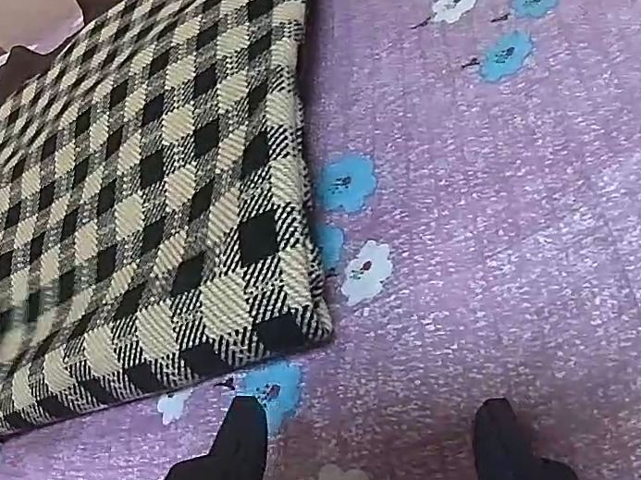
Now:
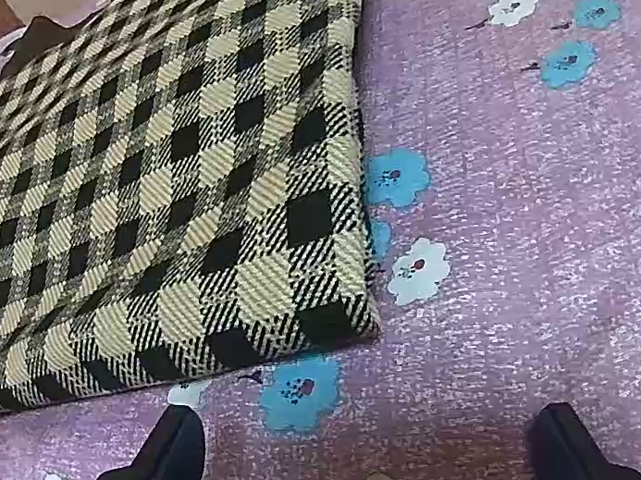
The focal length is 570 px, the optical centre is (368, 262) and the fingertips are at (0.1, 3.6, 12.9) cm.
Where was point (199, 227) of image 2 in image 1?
[168, 250]
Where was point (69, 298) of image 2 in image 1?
[61, 323]
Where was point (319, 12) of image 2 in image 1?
[264, 33]
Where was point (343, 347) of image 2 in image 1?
[302, 352]
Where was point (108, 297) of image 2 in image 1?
[94, 321]
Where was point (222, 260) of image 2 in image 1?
[188, 281]
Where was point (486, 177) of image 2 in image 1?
[427, 175]
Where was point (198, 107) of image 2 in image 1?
[161, 135]
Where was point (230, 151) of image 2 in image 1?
[191, 175]
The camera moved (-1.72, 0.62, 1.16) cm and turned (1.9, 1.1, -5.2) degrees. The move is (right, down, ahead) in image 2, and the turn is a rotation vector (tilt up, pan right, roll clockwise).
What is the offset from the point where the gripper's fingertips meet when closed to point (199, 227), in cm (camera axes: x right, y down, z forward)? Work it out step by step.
Same point in image 1: (168, 250)
Lens distortion: too large to triangulate
Depth ~ 16.2 cm
Right of the camera ~ -5.0 cm
Down from the camera ~ -1.0 cm
Offset = (right, down, depth) - fingertips = (-5.0, -1.0, 16.2) - (0.1, 3.6, 12.9) = (-5.1, -4.6, 3.3) cm
Between the fingers? no
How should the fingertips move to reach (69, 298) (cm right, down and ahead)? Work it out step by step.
Same point in image 1: (61, 323)
Lens distortion: too large to triangulate
Depth ~ 17.5 cm
Right of the camera ~ -10.2 cm
Down from the camera ~ 1.2 cm
Offset = (right, down, depth) - fingertips = (-10.2, 1.2, 17.5) - (0.1, 3.6, 12.9) = (-10.3, -2.4, 4.6) cm
Between the fingers? no
